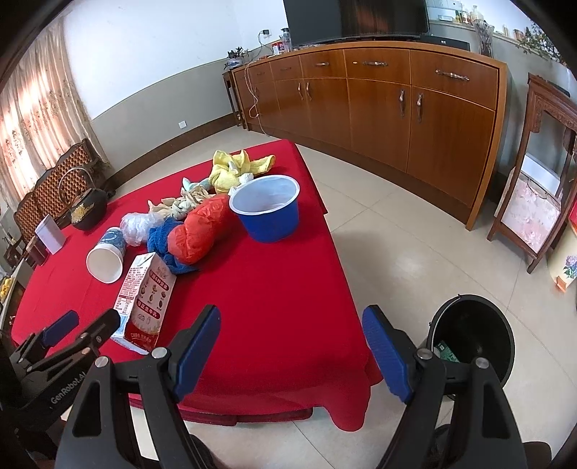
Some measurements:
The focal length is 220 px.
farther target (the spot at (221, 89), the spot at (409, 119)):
spot at (221, 89)
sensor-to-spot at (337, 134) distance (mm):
1190
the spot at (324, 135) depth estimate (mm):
1300
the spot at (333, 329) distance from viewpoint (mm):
179
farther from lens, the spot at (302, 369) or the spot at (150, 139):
spot at (150, 139)
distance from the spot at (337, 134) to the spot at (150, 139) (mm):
2185
